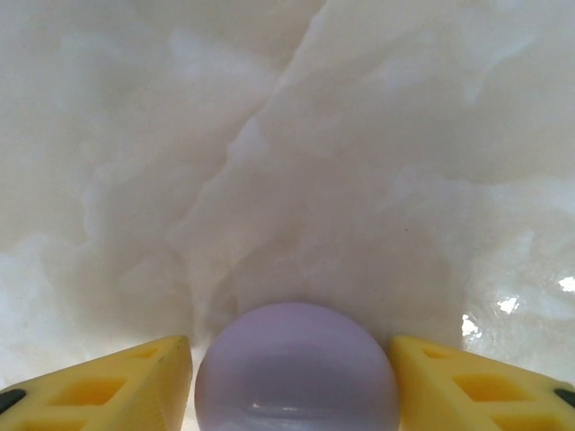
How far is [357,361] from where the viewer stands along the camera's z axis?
0.080 metres

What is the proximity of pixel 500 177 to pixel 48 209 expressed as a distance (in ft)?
0.368

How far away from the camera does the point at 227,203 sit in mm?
87

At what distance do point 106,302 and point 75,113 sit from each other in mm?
50

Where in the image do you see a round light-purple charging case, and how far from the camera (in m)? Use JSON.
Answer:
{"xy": [296, 373], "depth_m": 0.079}

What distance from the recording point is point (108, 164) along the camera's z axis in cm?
8.8

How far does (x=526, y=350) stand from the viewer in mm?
90

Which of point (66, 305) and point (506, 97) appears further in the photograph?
point (66, 305)

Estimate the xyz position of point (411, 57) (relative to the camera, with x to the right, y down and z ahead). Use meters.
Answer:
(0.027, -0.035, 0.075)

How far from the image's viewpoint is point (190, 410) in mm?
104

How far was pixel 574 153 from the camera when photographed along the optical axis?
77 mm

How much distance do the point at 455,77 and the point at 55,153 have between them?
96mm

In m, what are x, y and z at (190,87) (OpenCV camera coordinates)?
(-0.022, -0.030, 0.081)

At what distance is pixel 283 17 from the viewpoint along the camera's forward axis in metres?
0.075

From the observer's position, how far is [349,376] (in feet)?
0.257

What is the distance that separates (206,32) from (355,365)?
0.081 metres

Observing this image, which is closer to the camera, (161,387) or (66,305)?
(161,387)
